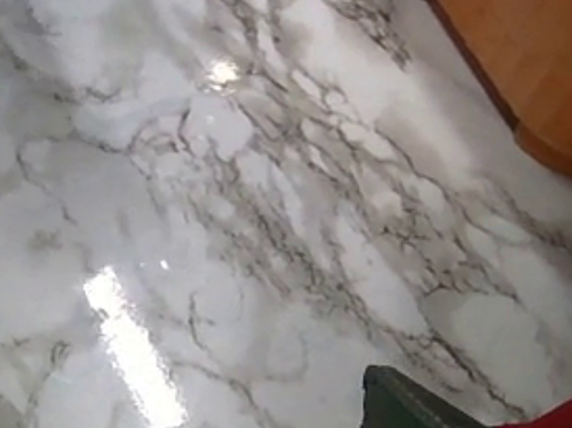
Query: please estimate depth for point (349, 387)
Measure in cm. Roughly is fine.
Result: 42 cm.
Query: Which sits further from the lens, point (44, 299) or point (372, 97)?
Result: Point (372, 97).
Query: What is the Euclidean distance between point (543, 195) and point (324, 197)? Measure in cm. Roughly is fine.
Result: 13 cm.
Query: Give the 3D distance separating point (349, 387) and point (234, 297). Measure in cm. Roughly is fine.
Result: 7 cm.
Query: What's the range from the camera to point (322, 94)? Measure in cm. Roughly is fine.
Result: 49 cm.
Query: From this vantage point, how far off is point (543, 195)? Measure in cm. Roughly is fine.
Result: 49 cm.
Query: How far off is point (372, 97) from point (44, 299)? Measure in cm. Roughly is fine.
Result: 22 cm.
